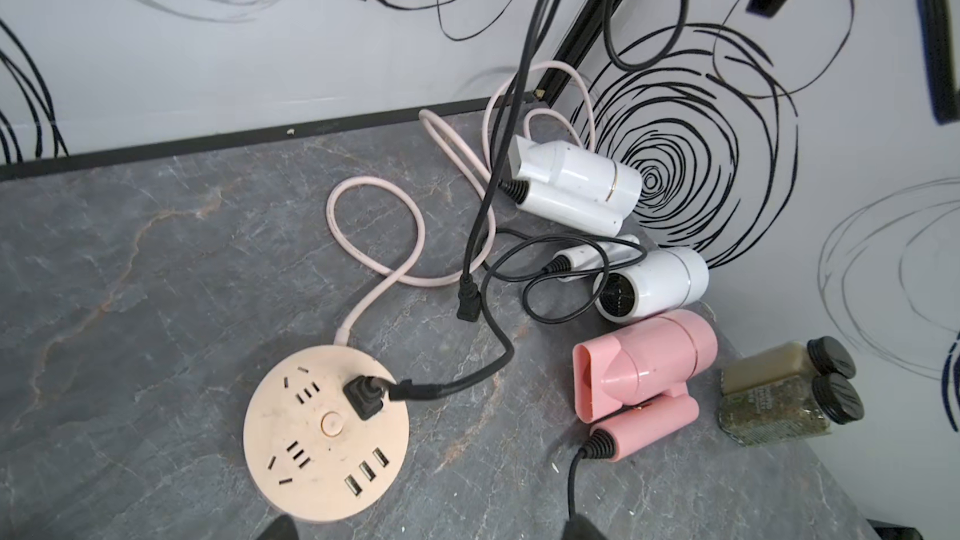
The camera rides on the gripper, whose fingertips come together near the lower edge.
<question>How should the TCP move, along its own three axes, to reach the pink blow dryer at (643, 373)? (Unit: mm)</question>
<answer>right 187mm, then down 113mm, then forward 218mm</answer>
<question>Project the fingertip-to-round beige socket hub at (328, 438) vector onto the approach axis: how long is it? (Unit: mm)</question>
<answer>129mm</answer>
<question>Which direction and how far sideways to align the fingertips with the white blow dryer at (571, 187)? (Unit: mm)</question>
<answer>right 161mm</answer>
